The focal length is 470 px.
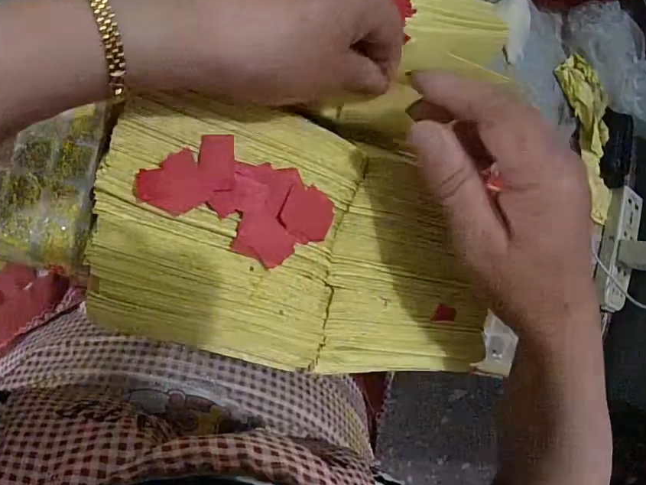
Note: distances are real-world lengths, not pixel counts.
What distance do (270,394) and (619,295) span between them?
437mm

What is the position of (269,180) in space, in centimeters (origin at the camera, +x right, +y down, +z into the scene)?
(-2.3, -2.7, 20.5)

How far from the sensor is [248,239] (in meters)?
0.205

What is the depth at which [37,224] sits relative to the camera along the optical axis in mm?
273

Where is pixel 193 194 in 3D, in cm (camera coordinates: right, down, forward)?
(-5.4, -2.1, 19.3)

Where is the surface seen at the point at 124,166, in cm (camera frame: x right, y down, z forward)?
(-8.1, -3.3, 18.1)

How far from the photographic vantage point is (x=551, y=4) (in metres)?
0.454

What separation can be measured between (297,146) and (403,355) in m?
0.123

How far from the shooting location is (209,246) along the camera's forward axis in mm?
199

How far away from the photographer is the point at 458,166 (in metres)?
0.185

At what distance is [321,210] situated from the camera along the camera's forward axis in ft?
0.714

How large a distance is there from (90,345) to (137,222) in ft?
0.407

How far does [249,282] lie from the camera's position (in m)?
0.208

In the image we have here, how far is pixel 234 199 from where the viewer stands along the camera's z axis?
200mm

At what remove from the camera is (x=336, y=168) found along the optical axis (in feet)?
0.727
